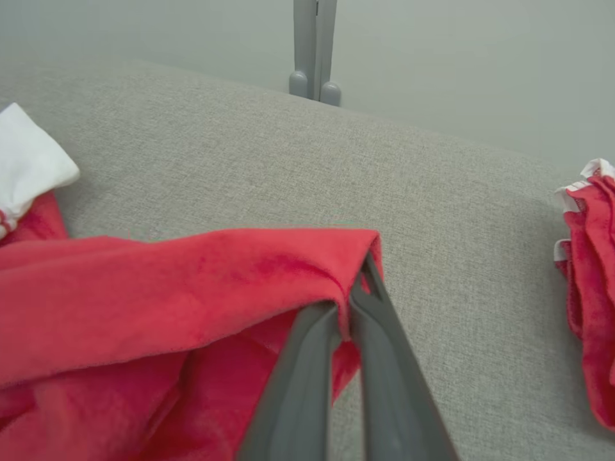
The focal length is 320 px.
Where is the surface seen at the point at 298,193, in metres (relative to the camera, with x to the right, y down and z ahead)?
(-0.006, -0.027, 0.237)

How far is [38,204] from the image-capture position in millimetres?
195

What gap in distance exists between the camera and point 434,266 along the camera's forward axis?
20.3cm

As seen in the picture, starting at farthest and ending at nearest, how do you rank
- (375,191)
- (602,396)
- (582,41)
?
(582,41), (375,191), (602,396)

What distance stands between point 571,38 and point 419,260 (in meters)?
0.467

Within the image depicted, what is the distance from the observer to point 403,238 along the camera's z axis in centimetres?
21.6

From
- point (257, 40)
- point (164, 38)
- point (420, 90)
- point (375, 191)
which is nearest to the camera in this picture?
point (375, 191)

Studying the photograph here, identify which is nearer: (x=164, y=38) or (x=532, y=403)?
(x=532, y=403)

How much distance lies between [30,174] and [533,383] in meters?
0.313

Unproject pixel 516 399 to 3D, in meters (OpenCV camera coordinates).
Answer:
(0.110, 0.089, 0.156)

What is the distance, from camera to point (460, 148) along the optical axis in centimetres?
29.4

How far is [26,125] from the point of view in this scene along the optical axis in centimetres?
21.4

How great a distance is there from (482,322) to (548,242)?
0.326 feet

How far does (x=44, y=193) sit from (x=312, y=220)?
0.542 ft

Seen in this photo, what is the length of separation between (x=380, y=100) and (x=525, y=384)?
21.37 inches

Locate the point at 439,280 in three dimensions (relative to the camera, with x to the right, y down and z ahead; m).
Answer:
(0.085, 0.032, 0.197)

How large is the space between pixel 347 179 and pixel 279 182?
0.176ft

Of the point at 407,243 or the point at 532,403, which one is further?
the point at 407,243

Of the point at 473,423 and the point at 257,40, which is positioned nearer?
the point at 473,423

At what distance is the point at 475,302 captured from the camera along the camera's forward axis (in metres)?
0.189

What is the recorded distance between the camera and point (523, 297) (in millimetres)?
192

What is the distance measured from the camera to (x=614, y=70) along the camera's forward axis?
41.2cm

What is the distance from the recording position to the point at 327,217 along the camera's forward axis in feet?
0.736
